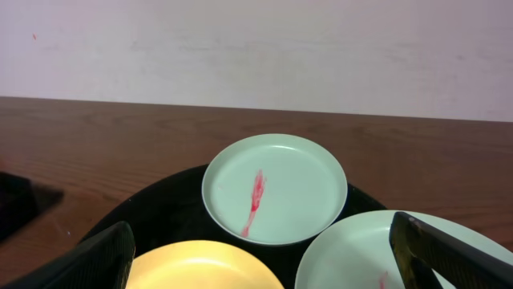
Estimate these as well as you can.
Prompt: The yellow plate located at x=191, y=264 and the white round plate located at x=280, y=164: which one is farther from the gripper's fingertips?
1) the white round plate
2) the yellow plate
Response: 1) the white round plate

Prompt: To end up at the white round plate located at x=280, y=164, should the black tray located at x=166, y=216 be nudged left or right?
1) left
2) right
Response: 2) right

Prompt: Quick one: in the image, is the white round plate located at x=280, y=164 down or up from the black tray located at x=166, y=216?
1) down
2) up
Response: 2) up

